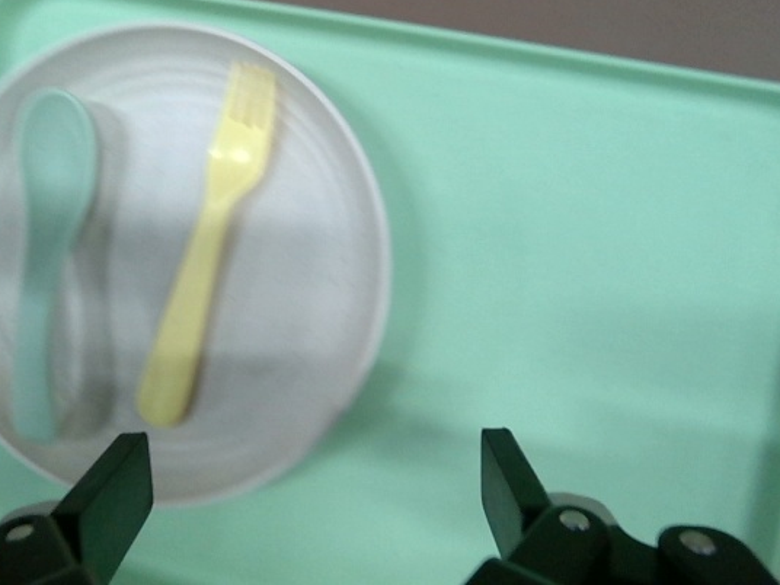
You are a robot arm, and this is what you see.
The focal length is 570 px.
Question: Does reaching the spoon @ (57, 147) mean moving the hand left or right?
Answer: Easy: left.

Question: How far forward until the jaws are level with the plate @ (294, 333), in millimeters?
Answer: The plate @ (294, 333): 77 millimeters.

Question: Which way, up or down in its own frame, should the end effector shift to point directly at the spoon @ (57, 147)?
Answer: Move up.

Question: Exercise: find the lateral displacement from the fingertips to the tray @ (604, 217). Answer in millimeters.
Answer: About 114 millimeters right.

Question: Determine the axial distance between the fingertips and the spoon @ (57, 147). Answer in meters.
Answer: 0.084 meters more.

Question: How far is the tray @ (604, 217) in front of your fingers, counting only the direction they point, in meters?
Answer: About 0.072 meters along the axis.

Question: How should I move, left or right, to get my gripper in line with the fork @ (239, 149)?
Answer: Confirmed: left.

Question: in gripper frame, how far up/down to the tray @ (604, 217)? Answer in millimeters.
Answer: It's 60 millimeters up.

